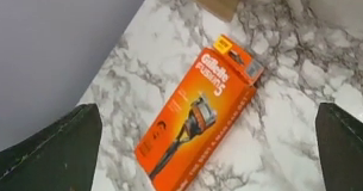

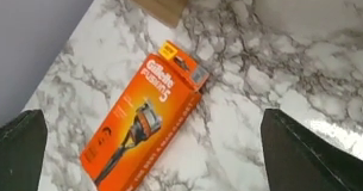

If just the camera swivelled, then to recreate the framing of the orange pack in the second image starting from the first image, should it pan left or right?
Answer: Right.
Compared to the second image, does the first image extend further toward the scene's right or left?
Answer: Left.
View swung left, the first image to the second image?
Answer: No.
